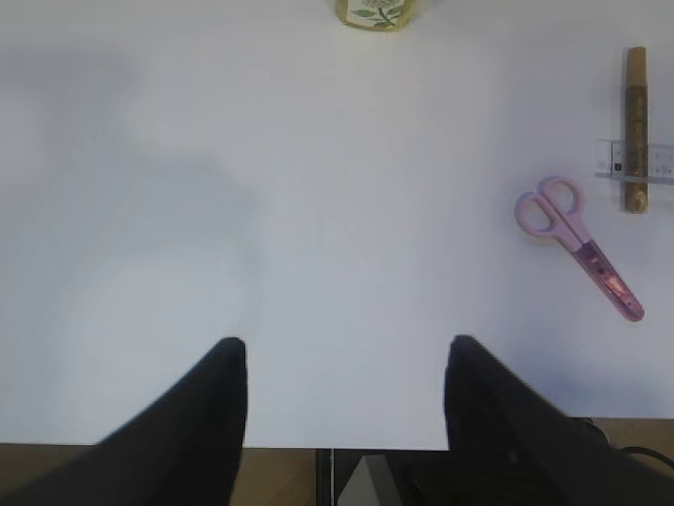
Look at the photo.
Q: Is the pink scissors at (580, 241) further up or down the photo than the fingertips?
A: Up
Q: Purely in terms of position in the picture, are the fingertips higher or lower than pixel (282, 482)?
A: Higher
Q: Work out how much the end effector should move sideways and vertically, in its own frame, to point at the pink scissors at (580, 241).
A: Right by 18.0 cm; down by 7.2 cm
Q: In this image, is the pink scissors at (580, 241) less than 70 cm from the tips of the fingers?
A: Yep
